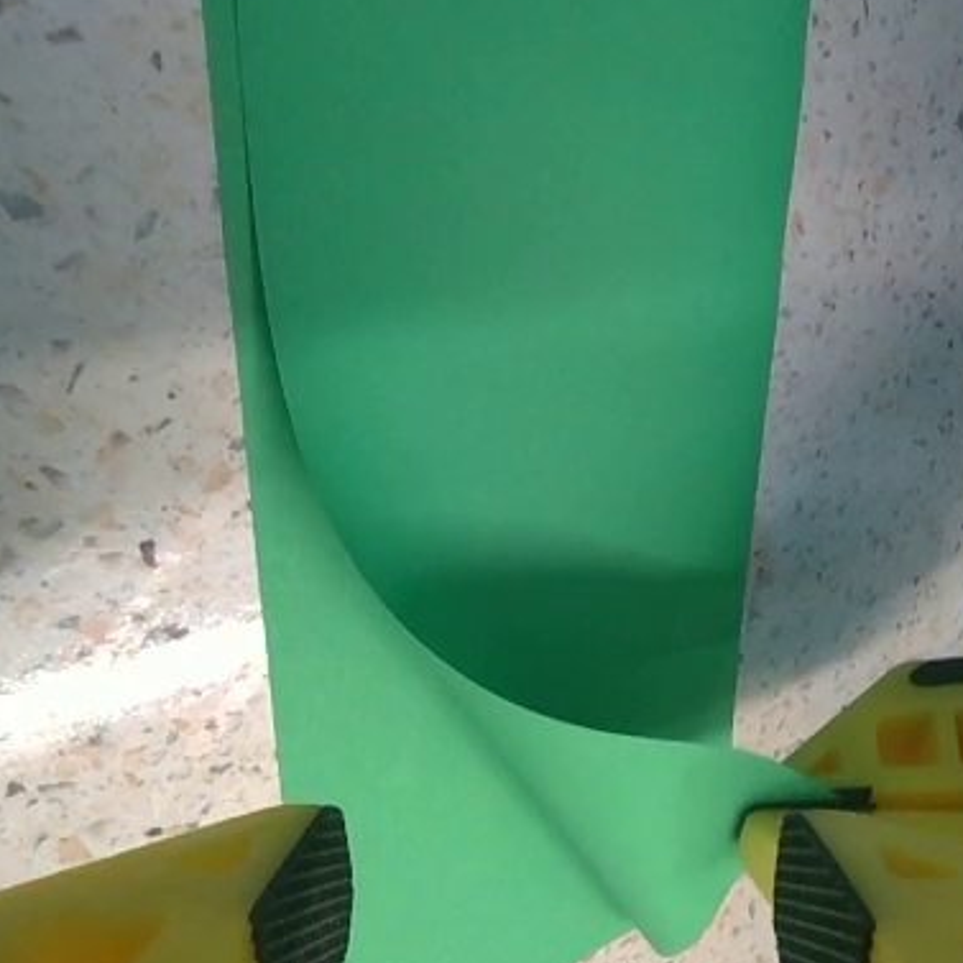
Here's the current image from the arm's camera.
Query: Need to align with the green sheet seen at column 507, row 95: what's my horizontal and vertical correction? Reply in plain English.
Result: I'd say 8 mm left and 59 mm up.
Query: I'd like the distance from the camera to the green sheet seen at column 507, row 95. Reply in plain English.
Result: Estimated at 134 mm.
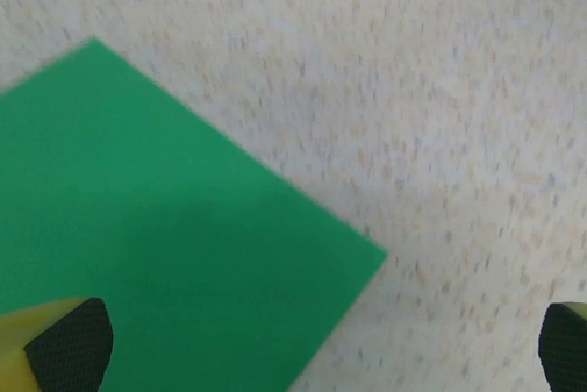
Query: I'd like the distance from the camera to the green sheet seen at column 90, row 186. Reply in plain English.
Result: Estimated at 193 mm.
